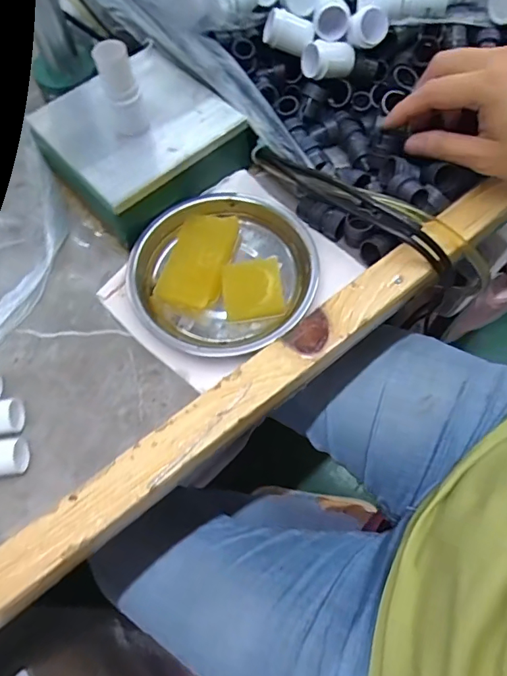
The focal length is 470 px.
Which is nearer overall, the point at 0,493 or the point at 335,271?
the point at 0,493

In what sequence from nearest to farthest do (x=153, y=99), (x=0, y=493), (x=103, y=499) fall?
(x=103, y=499)
(x=0, y=493)
(x=153, y=99)

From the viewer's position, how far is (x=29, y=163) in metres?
0.387

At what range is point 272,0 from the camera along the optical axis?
373 mm

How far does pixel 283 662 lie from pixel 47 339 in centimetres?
29.8

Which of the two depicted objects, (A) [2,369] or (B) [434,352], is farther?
(B) [434,352]

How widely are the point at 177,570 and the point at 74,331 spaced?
245 millimetres

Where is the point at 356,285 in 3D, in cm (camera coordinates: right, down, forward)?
(6.9, -3.5, 31.5)

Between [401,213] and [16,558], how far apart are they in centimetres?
31.0

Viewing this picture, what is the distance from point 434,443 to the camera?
0.391 meters

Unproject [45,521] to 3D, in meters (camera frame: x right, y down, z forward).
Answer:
(-0.115, 0.102, 0.259)

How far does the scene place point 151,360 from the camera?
0.322 m

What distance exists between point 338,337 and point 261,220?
0.117 meters

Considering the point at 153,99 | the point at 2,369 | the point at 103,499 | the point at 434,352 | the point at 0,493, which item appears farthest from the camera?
the point at 434,352

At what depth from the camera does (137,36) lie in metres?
0.395

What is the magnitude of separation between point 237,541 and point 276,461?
1.379 feet

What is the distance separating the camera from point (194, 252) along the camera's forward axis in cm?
34.4

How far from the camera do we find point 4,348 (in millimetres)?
329

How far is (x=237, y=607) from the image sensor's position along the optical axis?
387 millimetres

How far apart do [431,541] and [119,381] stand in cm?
23.5

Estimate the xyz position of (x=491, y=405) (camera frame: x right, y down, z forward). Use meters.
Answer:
(0.198, 0.056, 0.388)

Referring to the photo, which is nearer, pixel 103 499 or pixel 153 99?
pixel 103 499

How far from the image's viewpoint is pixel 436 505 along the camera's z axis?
338mm
